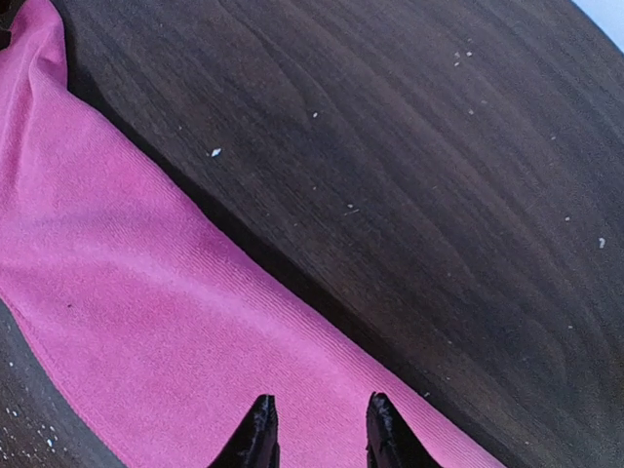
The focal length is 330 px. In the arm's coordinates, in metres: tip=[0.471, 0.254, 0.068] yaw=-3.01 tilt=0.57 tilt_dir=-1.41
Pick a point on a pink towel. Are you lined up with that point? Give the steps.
Pink towel: at (154, 326)
Spot straight below the gripper: (324, 368)
Error right in the picture ≈ -0.084 m
Error up in the picture ≈ 0.017 m
Picture right, in the arm's axes = (cos(yaw), sin(yaw)) = (cos(-3.01), sin(-3.01)) = (-0.991, -0.131)
Picture up, in the arm's axes = (-sin(yaw), cos(yaw)) = (0.131, -0.991)
Move = error right · picture right + error up · picture up = -0.084 · (-0.991, -0.131) + 0.017 · (0.131, -0.991) = (0.085, -0.006) m
Target = tip + move = (0.471, 0.254) + (0.085, -0.006) = (0.556, 0.248) m
Length of the move = √(0.085² + (-0.006)²) = 0.085 m
Lined up (within 0.02 m)? 0.085 ≥ 0.02, so no
